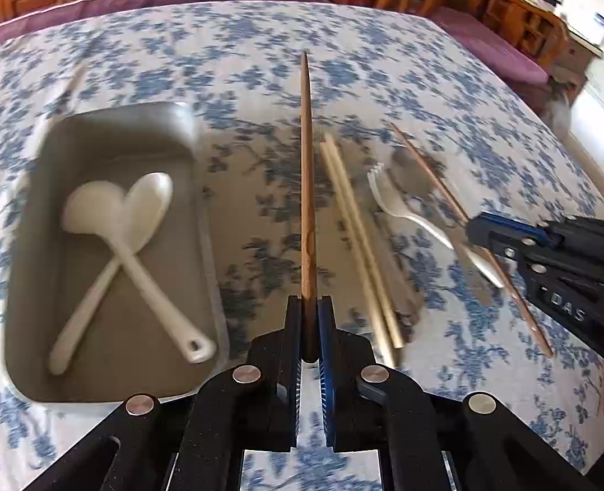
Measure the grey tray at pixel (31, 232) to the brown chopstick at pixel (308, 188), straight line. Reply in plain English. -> Between the grey tray at pixel (31, 232) and the brown chopstick at pixel (308, 188), the distance is 17.6cm.
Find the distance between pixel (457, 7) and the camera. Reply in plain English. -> The z-distance from the camera to pixel (457, 7) is 116.7cm.
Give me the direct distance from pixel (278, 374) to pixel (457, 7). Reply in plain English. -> The real-world distance between pixel (278, 374) and pixel (457, 7) is approximately 170.0cm.
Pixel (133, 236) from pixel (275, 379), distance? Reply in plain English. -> Pixel (275, 379) lies at a distance from pixel (133, 236) of about 17.6cm.
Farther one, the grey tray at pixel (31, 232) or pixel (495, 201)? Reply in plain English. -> Of the grey tray at pixel (31, 232) and pixel (495, 201), the more distant from the viewpoint is pixel (495, 201).
